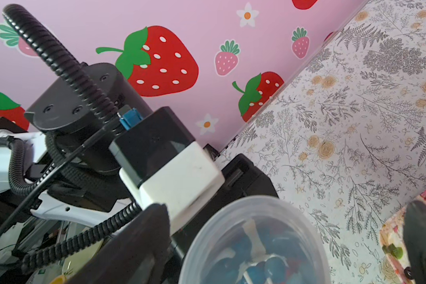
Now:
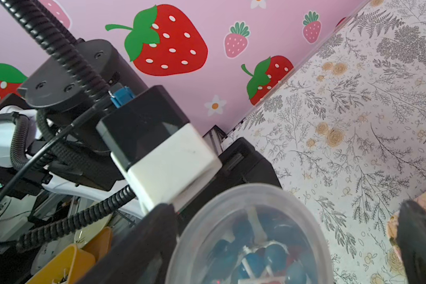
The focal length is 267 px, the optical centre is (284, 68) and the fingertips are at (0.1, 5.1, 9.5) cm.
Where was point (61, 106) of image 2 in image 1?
[70, 128]
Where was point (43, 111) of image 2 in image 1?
[53, 133]
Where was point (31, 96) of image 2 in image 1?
[39, 120]
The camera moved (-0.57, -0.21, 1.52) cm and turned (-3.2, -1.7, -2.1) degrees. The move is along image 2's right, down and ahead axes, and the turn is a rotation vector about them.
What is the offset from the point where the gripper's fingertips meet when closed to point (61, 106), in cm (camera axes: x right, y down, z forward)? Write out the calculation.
Match in image 1: (70, 128)
Lens distortion: small, but non-square pixels can throw off triangulation
Depth by eye: about 19.4 cm
Right of the camera: about -16.2 cm
Down from the camera: about 2.6 cm
From the fingertips = (right, down, depth) - fingertips = (-16.2, 2.6, 19.4) - (0.1, 5.1, 9.5) = (-16.3, -2.5, 9.9) cm
Between the fingers? no
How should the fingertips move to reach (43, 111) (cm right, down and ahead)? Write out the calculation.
Match in image 1: (53, 133)
Lens distortion: small, but non-square pixels can throw off triangulation
Depth by eye: about 20.1 cm
Right of the camera = (x - centre x) * depth / focal length = (43 - 284) * 20.1 / 267 = -18.1 cm
Down from the camera = (y - centre y) * depth / focal length = (111 - 68) * 20.1 / 267 = 3.2 cm
From the fingertips = (right, down, depth) - fingertips = (-18.1, 3.2, 20.1) - (0.1, 5.1, 9.5) = (-18.2, -1.9, 10.6) cm
Between the fingers? no
